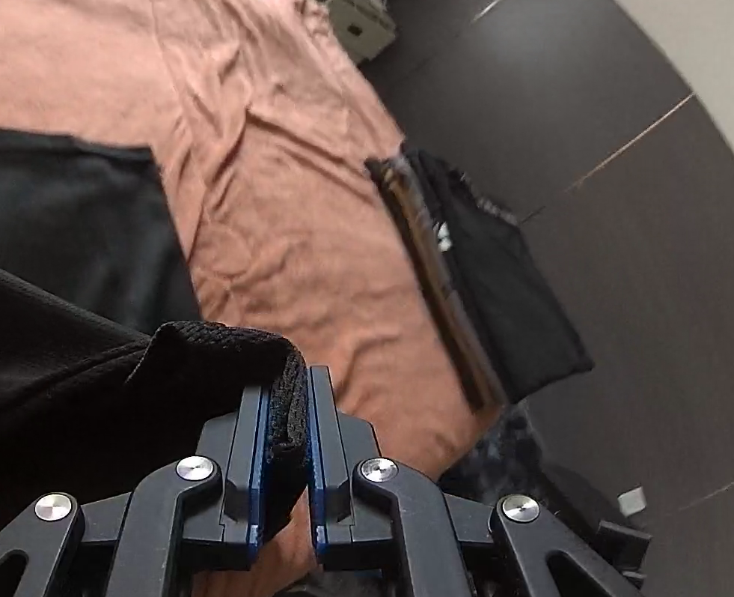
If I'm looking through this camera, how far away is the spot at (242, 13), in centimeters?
The depth is 54.1cm.

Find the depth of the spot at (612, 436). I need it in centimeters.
Looks like 134.1cm.

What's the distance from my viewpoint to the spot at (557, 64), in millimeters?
Its depth is about 1295mm.

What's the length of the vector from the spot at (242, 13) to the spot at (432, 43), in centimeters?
Close to 118.2cm.

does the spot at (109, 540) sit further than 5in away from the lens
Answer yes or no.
no

